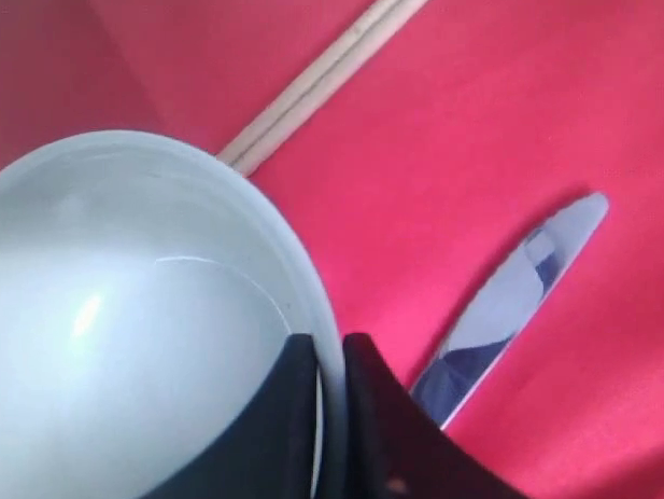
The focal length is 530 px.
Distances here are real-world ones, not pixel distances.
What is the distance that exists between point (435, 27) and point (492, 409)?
131 mm

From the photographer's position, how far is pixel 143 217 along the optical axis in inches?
5.64

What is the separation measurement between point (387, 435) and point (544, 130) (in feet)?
0.426

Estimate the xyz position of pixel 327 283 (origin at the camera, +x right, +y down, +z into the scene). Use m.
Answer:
(-0.002, 0.012, 0.185)

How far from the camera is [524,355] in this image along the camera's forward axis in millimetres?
166

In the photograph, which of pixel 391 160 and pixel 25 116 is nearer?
pixel 391 160

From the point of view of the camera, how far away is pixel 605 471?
0.509ft

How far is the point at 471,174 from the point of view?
17.7 centimetres

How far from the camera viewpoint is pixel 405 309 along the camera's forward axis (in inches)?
6.99

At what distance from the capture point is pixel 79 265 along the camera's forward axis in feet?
0.476

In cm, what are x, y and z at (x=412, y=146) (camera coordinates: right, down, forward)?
(2.8, -3.6, 18.5)

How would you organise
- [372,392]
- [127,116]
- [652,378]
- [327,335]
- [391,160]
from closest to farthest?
[372,392]
[327,335]
[652,378]
[391,160]
[127,116]

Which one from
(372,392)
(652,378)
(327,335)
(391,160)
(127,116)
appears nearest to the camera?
(372,392)

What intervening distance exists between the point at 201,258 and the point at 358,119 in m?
0.079

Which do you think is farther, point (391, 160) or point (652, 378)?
point (391, 160)

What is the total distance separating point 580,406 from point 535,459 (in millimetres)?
20

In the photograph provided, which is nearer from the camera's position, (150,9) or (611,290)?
(611,290)

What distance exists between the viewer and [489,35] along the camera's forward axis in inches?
7.18

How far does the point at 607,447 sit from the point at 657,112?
0.101 metres

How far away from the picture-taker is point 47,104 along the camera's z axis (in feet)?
0.768

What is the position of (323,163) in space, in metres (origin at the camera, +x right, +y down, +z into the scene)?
(-0.003, -0.032, 0.193)

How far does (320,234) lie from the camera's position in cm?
18.9

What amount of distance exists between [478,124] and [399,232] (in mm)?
45
